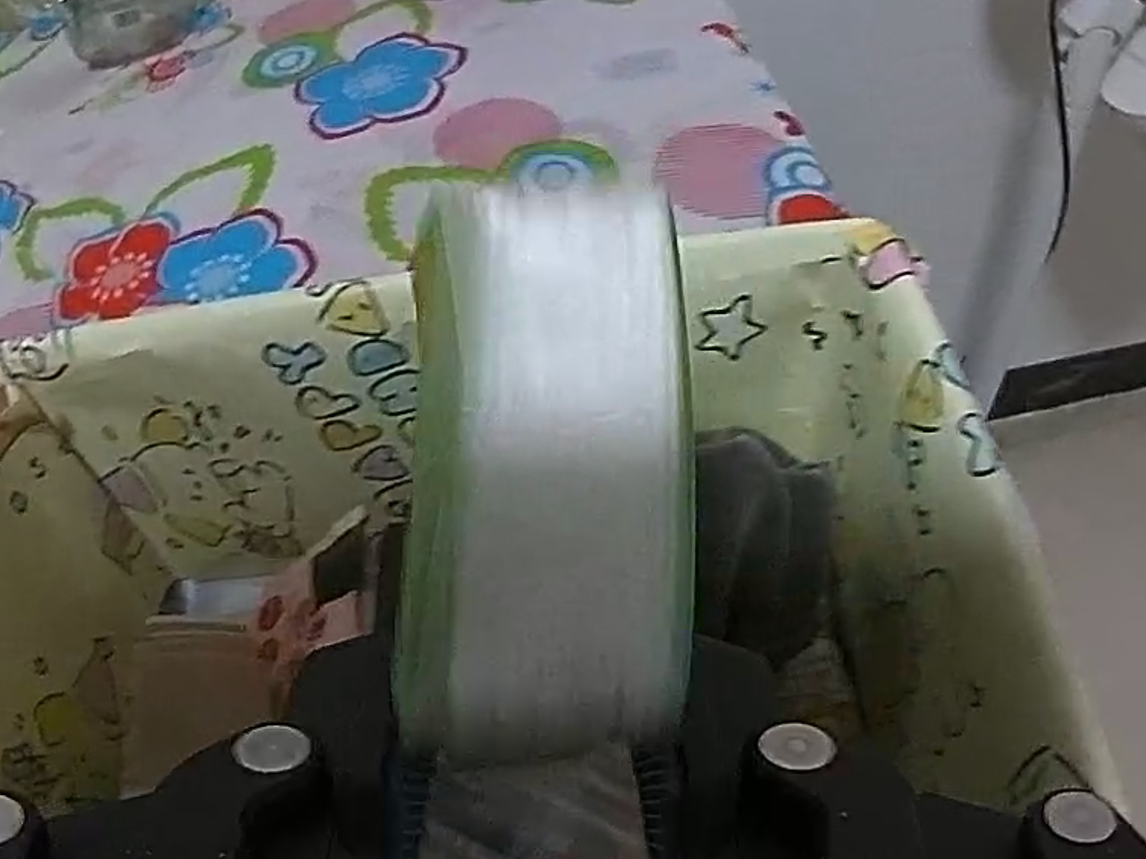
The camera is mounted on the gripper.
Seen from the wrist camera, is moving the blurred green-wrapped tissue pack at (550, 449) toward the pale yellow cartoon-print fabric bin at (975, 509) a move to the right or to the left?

right

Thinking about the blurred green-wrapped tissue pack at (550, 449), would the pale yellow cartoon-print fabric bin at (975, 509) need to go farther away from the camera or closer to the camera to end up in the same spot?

closer

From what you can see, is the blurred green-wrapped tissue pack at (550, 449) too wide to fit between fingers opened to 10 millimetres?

yes

